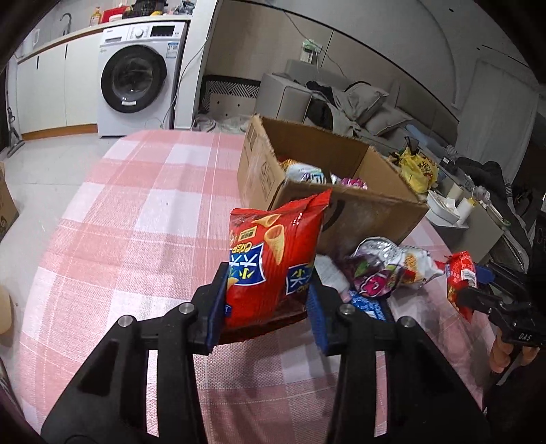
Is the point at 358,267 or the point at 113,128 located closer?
the point at 358,267

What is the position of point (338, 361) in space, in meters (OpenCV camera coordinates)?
(0.076, 0.156, 0.178)

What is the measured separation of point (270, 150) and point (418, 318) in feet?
1.05

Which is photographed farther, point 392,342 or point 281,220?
point 281,220

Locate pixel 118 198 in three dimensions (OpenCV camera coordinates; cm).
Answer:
(-23.9, -3.0, 27.4)

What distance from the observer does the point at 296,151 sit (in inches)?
14.10

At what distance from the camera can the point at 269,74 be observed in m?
1.73

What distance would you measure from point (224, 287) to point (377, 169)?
363 mm

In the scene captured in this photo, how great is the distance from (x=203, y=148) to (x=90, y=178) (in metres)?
0.27

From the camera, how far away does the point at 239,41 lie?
5.046 feet

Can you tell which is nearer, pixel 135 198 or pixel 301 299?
pixel 301 299

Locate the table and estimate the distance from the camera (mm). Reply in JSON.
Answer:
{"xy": [143, 211], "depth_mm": 272}

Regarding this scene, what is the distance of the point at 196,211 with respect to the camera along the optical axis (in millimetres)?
300

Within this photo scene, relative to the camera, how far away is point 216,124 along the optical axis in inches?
76.32

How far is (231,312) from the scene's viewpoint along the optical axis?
0.298 feet

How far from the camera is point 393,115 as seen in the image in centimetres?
171.1

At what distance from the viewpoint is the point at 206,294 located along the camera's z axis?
0.283ft

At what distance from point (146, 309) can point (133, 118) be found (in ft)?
6.32

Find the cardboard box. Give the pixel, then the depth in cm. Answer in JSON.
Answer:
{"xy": [344, 163], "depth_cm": 38.4}

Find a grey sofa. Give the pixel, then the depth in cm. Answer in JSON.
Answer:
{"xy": [283, 101], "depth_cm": 140.4}
